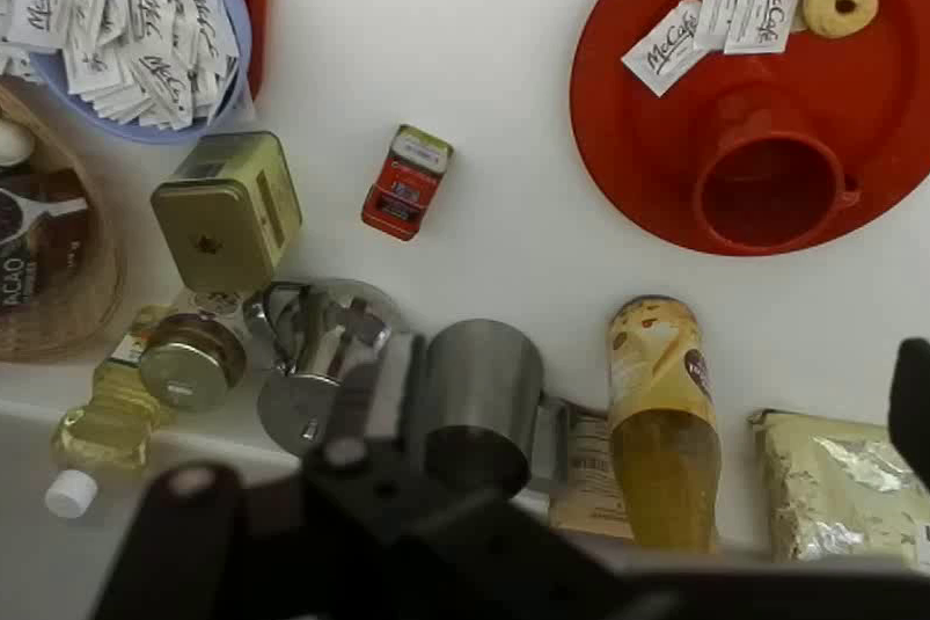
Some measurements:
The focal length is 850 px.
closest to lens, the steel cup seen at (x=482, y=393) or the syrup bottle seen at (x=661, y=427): syrup bottle
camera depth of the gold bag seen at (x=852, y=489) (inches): 27.7
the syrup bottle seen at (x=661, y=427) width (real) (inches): 2.9
